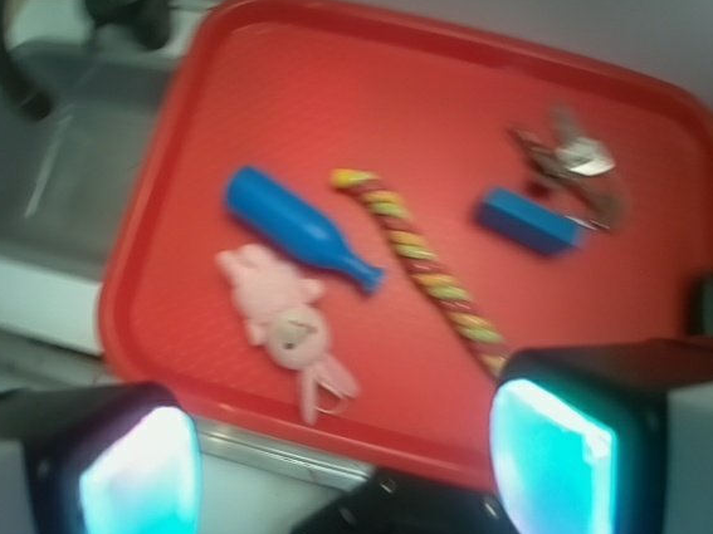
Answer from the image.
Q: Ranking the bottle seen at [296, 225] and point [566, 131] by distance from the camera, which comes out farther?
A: point [566, 131]
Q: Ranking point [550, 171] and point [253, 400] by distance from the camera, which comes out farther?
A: point [550, 171]
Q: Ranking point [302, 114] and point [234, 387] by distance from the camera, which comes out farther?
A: point [302, 114]
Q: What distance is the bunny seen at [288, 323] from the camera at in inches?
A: 8.8
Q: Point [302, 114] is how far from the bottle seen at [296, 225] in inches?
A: 3.7
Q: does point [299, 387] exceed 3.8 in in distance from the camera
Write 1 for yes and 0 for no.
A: 1
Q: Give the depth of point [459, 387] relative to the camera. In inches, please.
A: 9.9
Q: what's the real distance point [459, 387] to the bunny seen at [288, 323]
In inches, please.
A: 4.4
